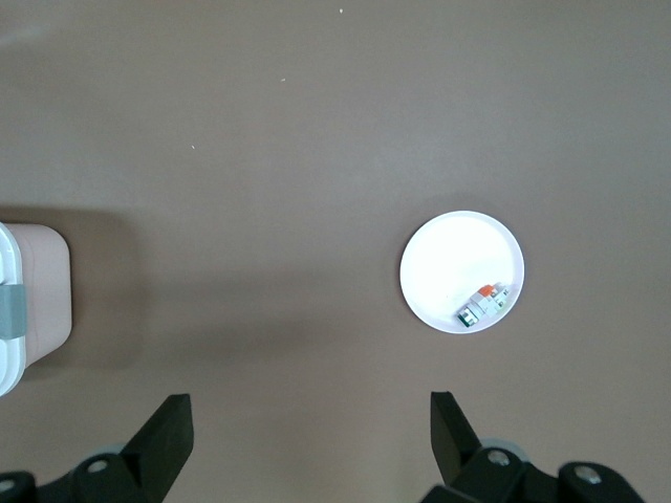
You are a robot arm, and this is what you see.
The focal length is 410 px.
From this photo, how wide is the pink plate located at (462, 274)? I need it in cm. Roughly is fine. About 19 centimeters.
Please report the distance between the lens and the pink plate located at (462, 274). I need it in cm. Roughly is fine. About 62 centimeters.
